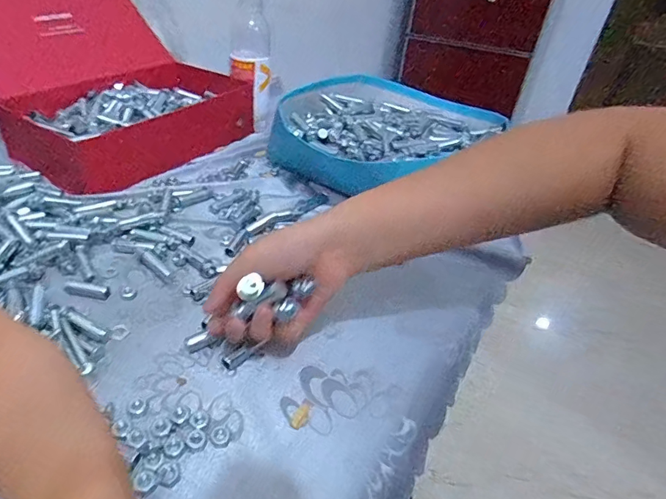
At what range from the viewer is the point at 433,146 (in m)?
0.54

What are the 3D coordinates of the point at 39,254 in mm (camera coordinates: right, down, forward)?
(-278, 5, 401)

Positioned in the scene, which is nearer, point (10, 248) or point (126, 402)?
point (126, 402)

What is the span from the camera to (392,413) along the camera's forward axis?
336 mm

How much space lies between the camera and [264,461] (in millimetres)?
290

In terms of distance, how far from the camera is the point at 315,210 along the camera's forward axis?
0.54 meters

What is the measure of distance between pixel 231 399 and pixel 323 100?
1.469 ft

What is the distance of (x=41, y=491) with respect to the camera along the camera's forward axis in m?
0.16

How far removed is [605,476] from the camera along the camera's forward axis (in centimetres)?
117.9

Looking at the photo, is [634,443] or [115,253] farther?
[634,443]

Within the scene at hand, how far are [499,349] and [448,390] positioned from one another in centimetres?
112.5

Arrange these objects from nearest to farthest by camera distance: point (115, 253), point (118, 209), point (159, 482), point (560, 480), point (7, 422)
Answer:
point (7, 422), point (159, 482), point (115, 253), point (118, 209), point (560, 480)

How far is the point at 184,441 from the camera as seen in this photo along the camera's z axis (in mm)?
290

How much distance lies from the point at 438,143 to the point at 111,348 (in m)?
0.42

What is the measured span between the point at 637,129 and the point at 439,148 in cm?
24.9

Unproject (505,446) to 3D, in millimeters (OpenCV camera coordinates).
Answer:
(432, 503, 1208)

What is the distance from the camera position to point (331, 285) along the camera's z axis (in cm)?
33.1

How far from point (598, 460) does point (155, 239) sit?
4.131 ft

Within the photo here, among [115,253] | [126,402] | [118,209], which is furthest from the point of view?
[118,209]

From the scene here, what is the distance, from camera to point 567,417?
1.30 metres

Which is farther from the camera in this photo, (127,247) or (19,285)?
(127,247)

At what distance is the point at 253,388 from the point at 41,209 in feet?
1.06

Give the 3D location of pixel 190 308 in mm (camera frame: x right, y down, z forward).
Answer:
(-127, 52, 387)
